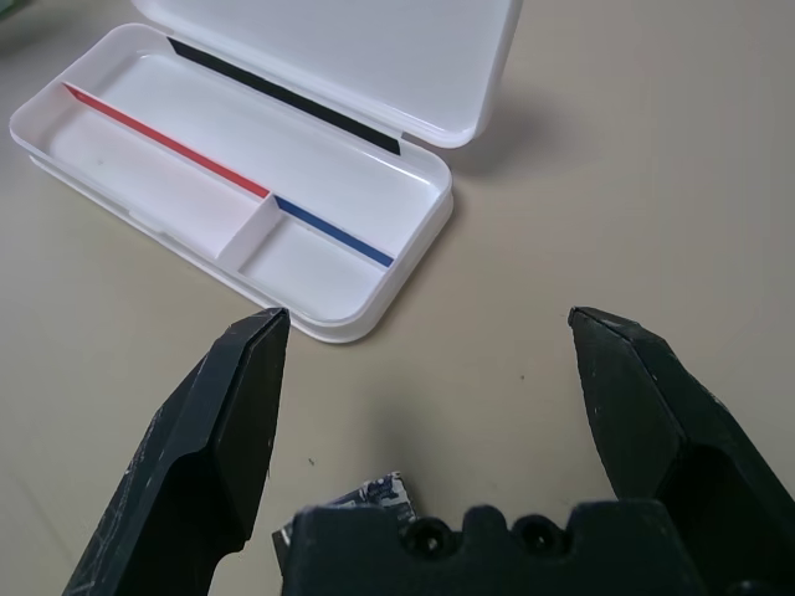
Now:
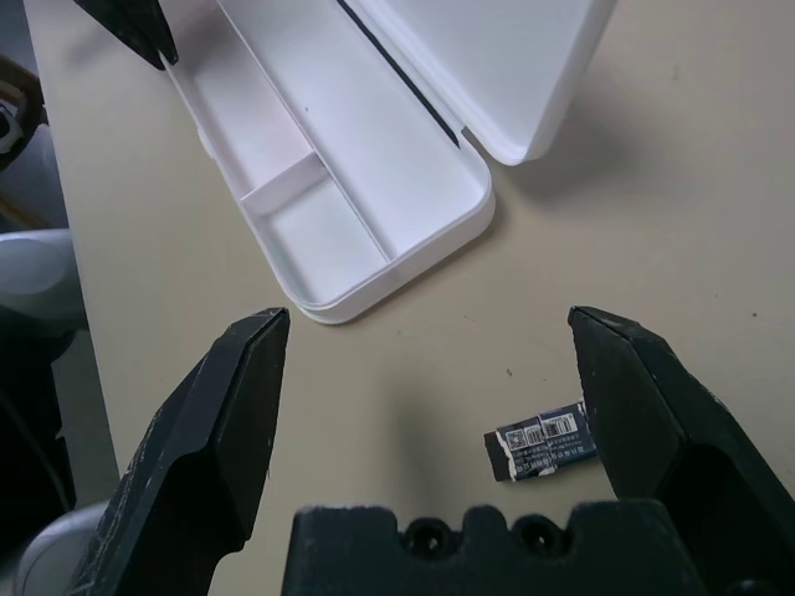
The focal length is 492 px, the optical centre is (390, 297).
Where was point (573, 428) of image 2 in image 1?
hidden
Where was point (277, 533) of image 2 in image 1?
out of view
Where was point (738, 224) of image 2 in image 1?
[501, 296]
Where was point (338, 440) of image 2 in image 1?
hidden
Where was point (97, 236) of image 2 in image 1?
out of view
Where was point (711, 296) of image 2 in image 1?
[481, 365]
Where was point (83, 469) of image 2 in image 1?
out of view
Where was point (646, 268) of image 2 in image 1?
[426, 344]
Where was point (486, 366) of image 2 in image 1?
[281, 458]
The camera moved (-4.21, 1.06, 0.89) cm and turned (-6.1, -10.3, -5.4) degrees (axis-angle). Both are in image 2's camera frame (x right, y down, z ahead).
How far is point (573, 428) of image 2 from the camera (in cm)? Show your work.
Same point in image 1: hidden, so can't triangulate
Depth by eye: about 14.0 cm
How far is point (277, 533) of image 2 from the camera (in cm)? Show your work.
Same point in image 1: out of view, so can't triangulate
Depth by eye: about 15.8 cm
